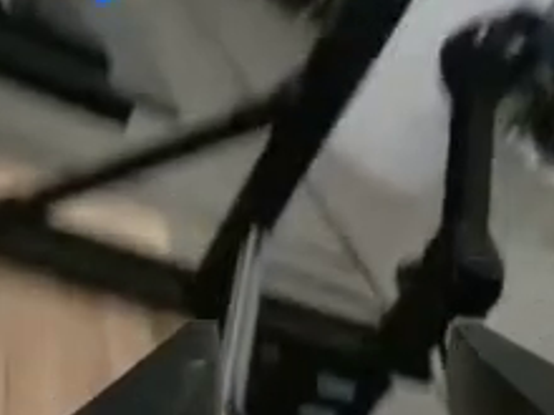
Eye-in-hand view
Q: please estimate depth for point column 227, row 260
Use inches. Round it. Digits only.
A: 30
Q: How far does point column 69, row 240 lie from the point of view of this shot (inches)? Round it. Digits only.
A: 28
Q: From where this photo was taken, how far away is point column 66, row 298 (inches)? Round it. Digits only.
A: 26
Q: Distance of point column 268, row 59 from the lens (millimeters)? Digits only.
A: 3430
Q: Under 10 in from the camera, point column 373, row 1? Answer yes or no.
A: No.
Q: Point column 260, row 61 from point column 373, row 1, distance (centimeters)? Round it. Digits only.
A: 271
